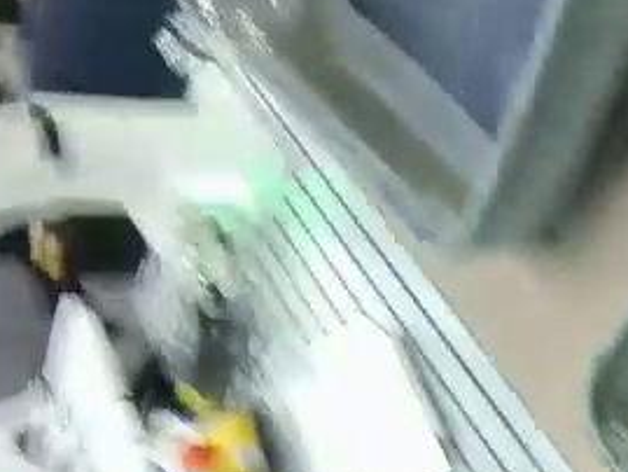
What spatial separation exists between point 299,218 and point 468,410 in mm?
299

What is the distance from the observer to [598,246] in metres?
0.411

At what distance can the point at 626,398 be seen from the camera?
1.052 ft

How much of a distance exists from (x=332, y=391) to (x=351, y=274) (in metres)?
0.124

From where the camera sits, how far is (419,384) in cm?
72.5

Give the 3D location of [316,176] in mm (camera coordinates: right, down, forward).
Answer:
(2, -61, 869)

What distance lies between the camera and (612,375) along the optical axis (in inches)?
12.33

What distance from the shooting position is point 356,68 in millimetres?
554

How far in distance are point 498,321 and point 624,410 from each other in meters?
0.153

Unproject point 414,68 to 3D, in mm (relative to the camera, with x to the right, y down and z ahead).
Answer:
(62, -105, 520)

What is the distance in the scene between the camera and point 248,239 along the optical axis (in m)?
0.969

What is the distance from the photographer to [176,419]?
101.3cm

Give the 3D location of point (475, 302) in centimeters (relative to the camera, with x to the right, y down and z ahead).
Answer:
(9.3, 3.8, 48.3)

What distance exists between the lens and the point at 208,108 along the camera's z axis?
1.028 meters

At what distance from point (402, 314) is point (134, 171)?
0.333 m

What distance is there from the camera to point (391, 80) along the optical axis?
0.530 m

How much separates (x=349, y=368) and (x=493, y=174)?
42.4 cm
